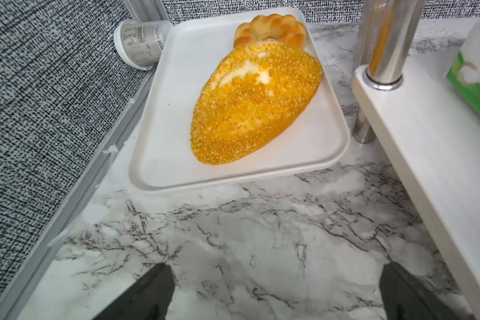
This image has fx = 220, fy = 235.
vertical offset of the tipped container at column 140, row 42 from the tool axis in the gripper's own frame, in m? 0.067 m up
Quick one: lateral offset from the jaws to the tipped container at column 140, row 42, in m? 0.202 m to the left
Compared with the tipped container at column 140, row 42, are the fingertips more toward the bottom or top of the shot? bottom
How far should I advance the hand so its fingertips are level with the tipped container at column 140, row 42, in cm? 31.1 cm
